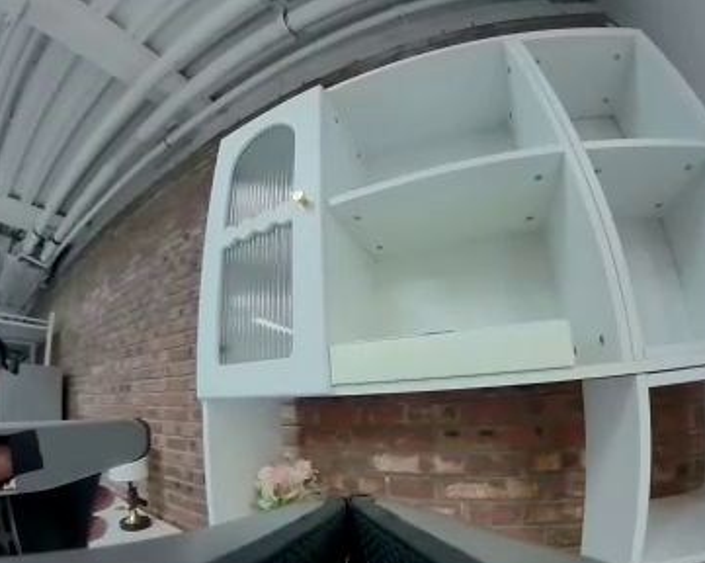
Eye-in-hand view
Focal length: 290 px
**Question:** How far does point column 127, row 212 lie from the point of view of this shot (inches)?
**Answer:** 77 in

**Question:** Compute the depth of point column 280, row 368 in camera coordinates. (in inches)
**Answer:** 18 in

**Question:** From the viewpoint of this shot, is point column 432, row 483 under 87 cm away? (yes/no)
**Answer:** Yes

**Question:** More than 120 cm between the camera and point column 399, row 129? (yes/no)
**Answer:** No

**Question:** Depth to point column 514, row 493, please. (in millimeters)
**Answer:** 506 mm

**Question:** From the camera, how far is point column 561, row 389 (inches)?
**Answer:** 22 in

